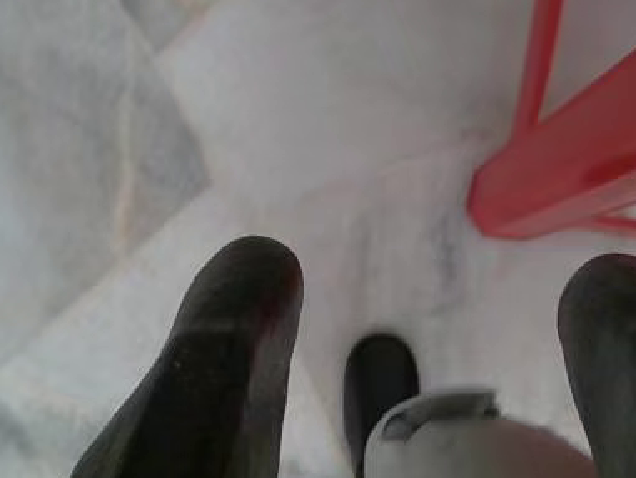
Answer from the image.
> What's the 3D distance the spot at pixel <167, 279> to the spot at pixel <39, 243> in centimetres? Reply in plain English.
I'd say 12.7 centimeters.
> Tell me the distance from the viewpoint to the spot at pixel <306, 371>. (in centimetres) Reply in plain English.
65.2 centimeters or so.
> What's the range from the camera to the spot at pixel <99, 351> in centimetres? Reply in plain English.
It's roughly 66.5 centimeters from the lens.
